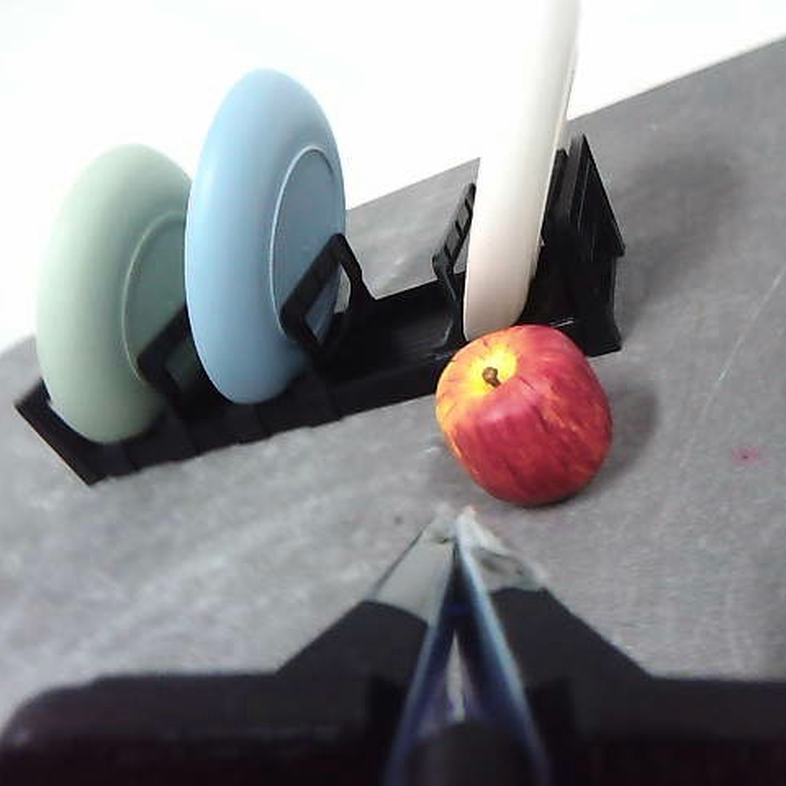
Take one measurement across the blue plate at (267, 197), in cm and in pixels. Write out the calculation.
Physical span ≈ 17.8 cm
Edges: (216, 385), (302, 88)
Apparent span = √((302 - 216)² + (385 - 88)²) = 309 px
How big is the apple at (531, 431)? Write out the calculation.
Physical span ≈ 7.6 cm
Edges: (487, 334), (562, 497)
Apparent span = √((562 - 487)² + (497 - 334)²) = 179 px
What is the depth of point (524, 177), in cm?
31.6
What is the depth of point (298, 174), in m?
0.424
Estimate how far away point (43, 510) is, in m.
0.550
